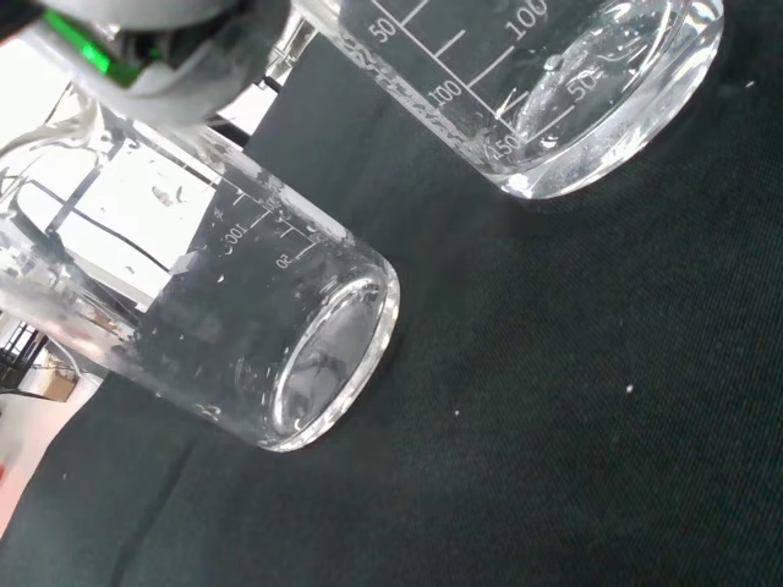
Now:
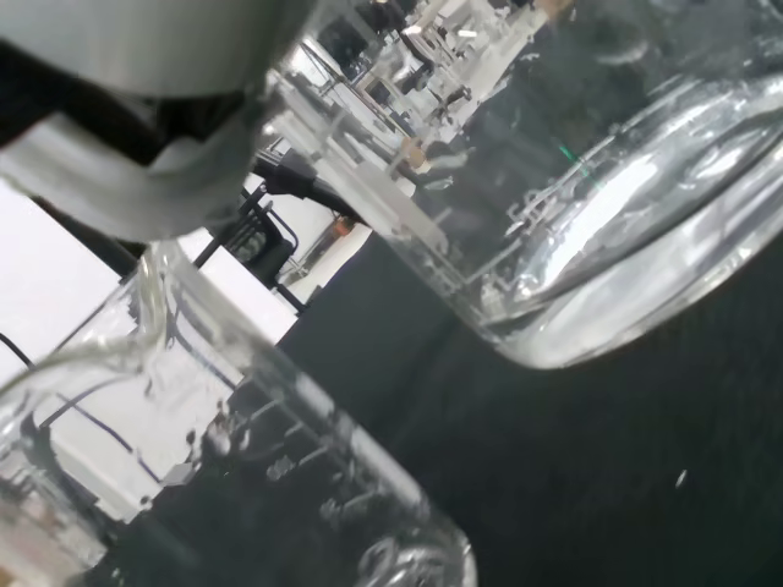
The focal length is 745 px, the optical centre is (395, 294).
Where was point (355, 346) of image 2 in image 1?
[319, 130]
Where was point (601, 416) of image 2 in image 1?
hidden
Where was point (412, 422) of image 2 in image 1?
[366, 190]
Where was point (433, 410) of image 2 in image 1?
[382, 177]
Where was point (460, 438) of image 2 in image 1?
[402, 197]
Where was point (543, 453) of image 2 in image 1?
[461, 198]
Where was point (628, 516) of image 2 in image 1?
[514, 235]
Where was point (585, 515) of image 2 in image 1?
[486, 240]
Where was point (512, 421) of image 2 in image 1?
[440, 176]
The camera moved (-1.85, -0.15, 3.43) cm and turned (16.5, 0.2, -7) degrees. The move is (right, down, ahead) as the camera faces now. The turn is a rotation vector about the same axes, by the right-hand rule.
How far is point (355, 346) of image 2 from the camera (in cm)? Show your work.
Match in image 1: (319, 130)
Lens distortion: small
Without the rotation = (319, 130) rotated by (-16.5, -0.2, 7) degrees = (325, 339)
Parallax in x = 325 - 355 = -30 px
Pixels from centre = 325 - 395 = -70 px
Depth = (focal length * move right - pixels from centre * move ahead) / parallax = (745 * (-1.85) - (-70) * 3.43) / (-30) = (-1378.25 - (-240.1)) / (-30) = -1138.15 / (-30) = 37.9 cm
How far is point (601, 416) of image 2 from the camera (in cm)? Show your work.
Match in image 1: hidden, so can't triangulate
Estimated depth ≈ 17.9 cm
